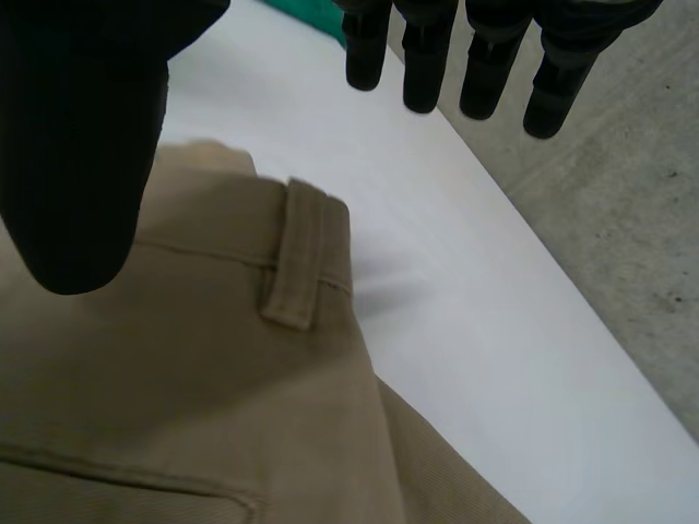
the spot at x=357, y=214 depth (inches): 12.5
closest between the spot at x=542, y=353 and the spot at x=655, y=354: spot at x=542, y=353
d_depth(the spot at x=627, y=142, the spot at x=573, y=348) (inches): 3.0
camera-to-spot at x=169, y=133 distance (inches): 9.8
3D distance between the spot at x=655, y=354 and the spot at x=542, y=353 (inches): 8.6
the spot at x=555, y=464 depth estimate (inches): 10.8
